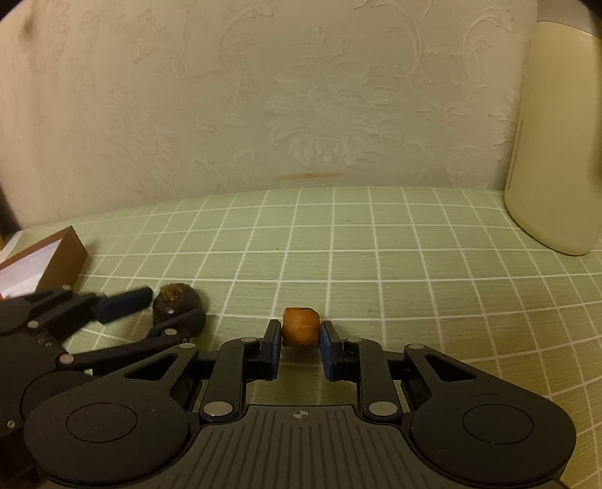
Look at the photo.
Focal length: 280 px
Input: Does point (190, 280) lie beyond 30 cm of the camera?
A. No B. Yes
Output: A
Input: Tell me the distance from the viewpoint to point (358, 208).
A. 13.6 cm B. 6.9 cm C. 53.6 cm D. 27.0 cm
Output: D
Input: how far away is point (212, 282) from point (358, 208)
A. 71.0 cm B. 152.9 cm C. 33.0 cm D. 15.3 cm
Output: D
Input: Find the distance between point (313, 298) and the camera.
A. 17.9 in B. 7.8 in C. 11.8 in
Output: B
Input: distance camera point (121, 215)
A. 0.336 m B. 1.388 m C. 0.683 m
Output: A
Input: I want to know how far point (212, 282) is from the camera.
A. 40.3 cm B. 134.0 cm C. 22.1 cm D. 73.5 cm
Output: C
